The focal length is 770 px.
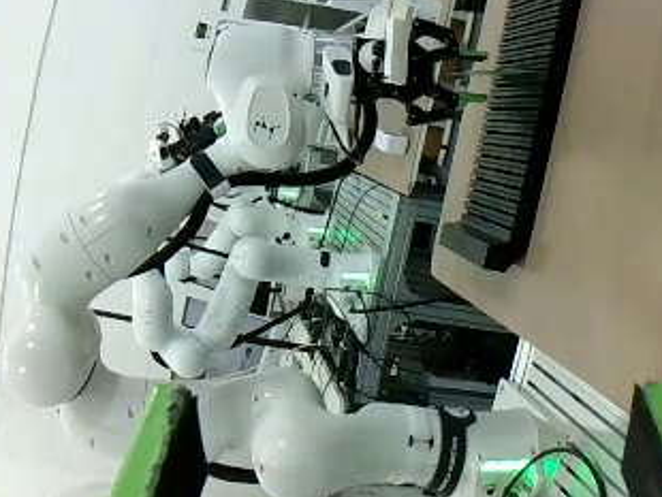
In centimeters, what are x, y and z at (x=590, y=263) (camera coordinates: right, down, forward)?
(25.1, 1.7, 72.0)

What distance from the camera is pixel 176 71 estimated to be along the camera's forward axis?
16.464 feet

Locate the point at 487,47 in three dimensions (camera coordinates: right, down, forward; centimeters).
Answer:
(23.1, -29.6, 109.3)

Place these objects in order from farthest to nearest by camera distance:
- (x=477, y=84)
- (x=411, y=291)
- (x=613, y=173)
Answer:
(x=411, y=291)
(x=477, y=84)
(x=613, y=173)

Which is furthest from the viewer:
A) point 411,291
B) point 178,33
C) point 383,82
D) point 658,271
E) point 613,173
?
point 178,33

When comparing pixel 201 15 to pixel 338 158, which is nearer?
pixel 338 158

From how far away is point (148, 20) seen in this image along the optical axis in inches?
193.55

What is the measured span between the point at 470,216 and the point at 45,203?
15.020ft

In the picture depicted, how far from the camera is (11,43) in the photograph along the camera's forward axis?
4754mm

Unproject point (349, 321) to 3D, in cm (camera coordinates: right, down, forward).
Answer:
(5.1, 21.0, 221.2)

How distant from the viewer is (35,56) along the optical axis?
15.770 ft

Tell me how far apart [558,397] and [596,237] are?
0.373 m

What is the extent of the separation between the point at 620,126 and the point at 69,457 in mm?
4314

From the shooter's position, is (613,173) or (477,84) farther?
(477,84)

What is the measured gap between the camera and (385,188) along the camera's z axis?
7.281 feet

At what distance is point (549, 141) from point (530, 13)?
0.186 metres

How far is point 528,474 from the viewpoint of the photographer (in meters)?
1.000

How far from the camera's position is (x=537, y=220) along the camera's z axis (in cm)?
84.9

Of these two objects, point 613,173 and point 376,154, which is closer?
point 613,173

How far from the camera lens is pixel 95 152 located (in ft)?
16.480

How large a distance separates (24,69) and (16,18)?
35.3cm

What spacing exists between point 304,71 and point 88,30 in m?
4.433

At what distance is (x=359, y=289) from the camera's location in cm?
211.8
